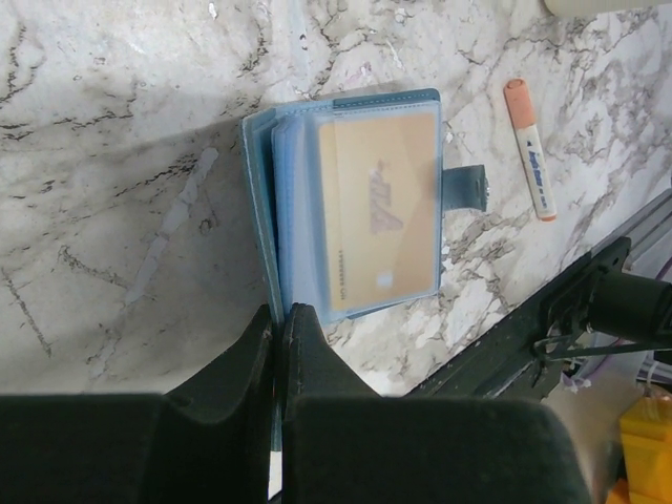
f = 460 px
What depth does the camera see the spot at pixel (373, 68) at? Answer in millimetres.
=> 210 millimetres
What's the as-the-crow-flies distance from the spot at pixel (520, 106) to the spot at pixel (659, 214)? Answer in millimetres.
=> 427 millimetres
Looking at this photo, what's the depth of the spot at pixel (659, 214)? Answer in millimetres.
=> 601 millimetres
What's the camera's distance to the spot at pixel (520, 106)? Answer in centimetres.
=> 29.5 centimetres
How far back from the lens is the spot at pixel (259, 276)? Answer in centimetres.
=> 19.1 centimetres
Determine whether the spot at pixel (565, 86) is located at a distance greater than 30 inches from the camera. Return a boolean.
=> false
